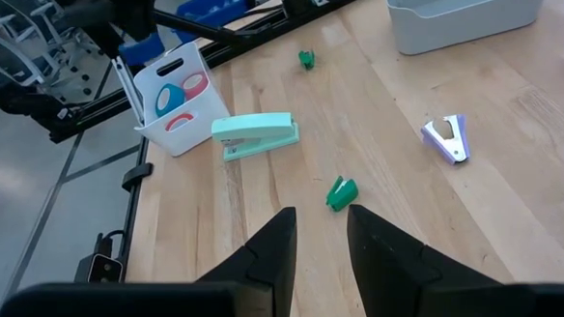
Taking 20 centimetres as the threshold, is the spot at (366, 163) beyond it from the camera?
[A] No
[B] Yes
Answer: B
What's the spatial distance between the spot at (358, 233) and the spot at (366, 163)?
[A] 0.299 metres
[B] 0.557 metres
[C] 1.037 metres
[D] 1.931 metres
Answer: A
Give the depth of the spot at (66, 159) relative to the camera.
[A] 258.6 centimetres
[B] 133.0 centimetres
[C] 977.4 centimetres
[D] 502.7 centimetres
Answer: A
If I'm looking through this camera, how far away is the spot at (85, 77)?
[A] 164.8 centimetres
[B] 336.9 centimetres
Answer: B
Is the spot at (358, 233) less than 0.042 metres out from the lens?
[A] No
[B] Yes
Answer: A
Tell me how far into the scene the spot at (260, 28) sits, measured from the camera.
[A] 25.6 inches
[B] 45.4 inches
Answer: A
